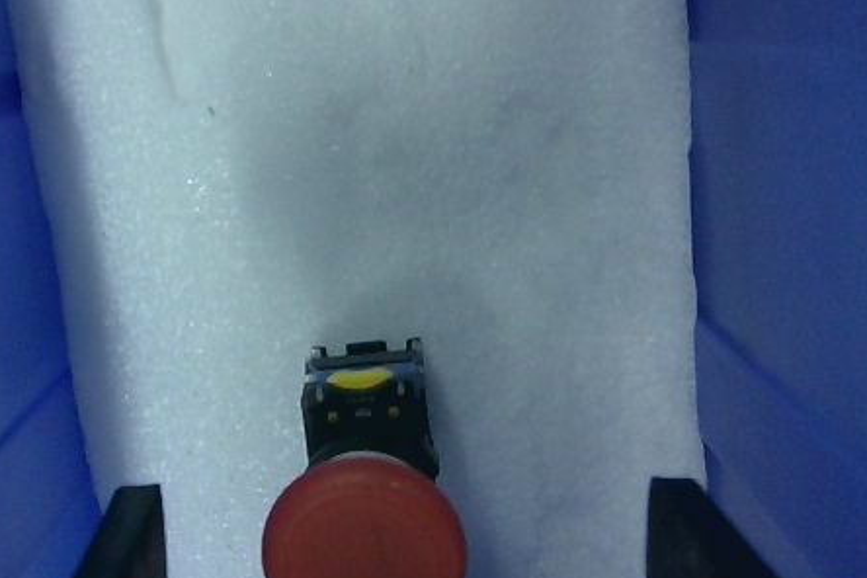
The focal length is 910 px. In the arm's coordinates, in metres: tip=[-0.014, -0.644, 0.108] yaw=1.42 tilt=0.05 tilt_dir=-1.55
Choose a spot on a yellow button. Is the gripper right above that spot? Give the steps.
Yellow button: at (366, 379)
Spot straight below the gripper: (399, 502)
Error right in the image ≈ -0.006 m
Error up in the image ≈ 0.009 m
Image right, in the arm's axes = (cos(yaw), sin(yaw)) = (cos(1.42), sin(1.42)) = (0.150, 0.989)
Image up, in the arm's axes = (-sin(yaw), cos(yaw)) = (-0.989, 0.150)
Move = error right × image right + error up × image up = -0.006 × (0.150, 0.989) + 0.009 × (-0.989, 0.150) = (-0.010, -0.005) m
Goal = tip + move = (-0.014, -0.644) + (-0.010, -0.005) = (-0.024, -0.649) m
Length of the move = √((-0.010)² + (-0.005)²) = 0.011 m
Lined up (within 0.02 m)? 0.011 < 0.02, so yes
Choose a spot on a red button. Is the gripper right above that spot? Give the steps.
Red button: at (366, 547)
Spot straight below the gripper: (399, 502)
Error right in the image ≈ -0.006 m
Error up in the image ≈ -0.009 m
Image right, in the arm's axes = (cos(yaw), sin(yaw)) = (cos(1.42), sin(1.42)) = (0.150, 0.989)
Image up, in the arm's axes = (-sin(yaw), cos(yaw)) = (-0.989, 0.150)
Move = error right × image right + error up × image up = -0.006 × (0.150, 0.989) + (-0.009) × (-0.989, 0.150) = (0.008, -0.007) m
Goal = tip + move = (-0.014, -0.644) + (0.008, -0.007) = (-0.006, -0.651) m
Length of the move = √(0.008² + (-0.007)²) = 0.011 m
Lined up (within 0.02 m)? 0.011 < 0.02, so yes
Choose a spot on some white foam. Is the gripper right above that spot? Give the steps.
White foam: at (356, 69)
Spot straight below the gripper: (399, 502)
Error right in the image ≈ -0.009 m
Error up in the image ≈ 0.079 m
Image right, in the arm's axes = (cos(yaw), sin(yaw)) = (cos(1.42), sin(1.42)) = (0.150, 0.989)
Image up, in the arm's axes = (-sin(yaw), cos(yaw)) = (-0.989, 0.150)
Move = error right × image right + error up × image up = -0.009 × (0.150, 0.989) + 0.079 × (-0.989, 0.150) = (-0.079, 0.003) m
Goal = tip + move = (-0.014, -0.644) + (-0.079, 0.003) = (-0.093, -0.641) m
Length of the move = √((-0.079)² + 0.003²) = 0.079 m
Lined up (within 0.02 m)? 0.079 ≥ 0.02, so no
